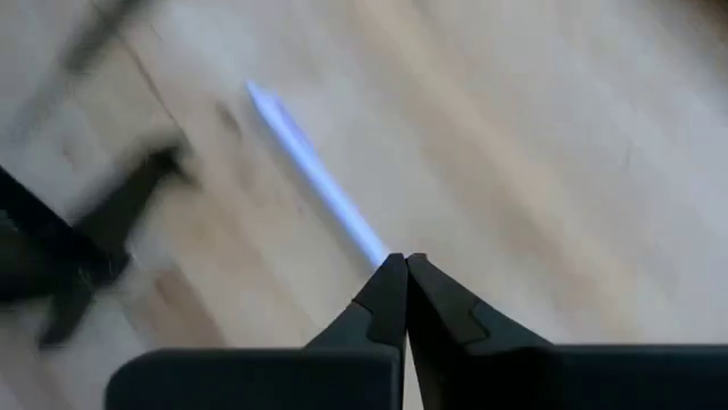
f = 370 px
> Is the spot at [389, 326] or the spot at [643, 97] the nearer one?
The spot at [389, 326]
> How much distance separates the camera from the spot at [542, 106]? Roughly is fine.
Roughly 17 cm
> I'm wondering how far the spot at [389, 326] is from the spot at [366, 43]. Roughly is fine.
Roughly 16 cm
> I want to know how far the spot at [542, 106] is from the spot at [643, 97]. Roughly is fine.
Roughly 4 cm
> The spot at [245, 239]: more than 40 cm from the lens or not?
No
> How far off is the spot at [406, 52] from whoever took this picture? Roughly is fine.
Roughly 18 cm
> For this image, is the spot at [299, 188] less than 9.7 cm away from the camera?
No
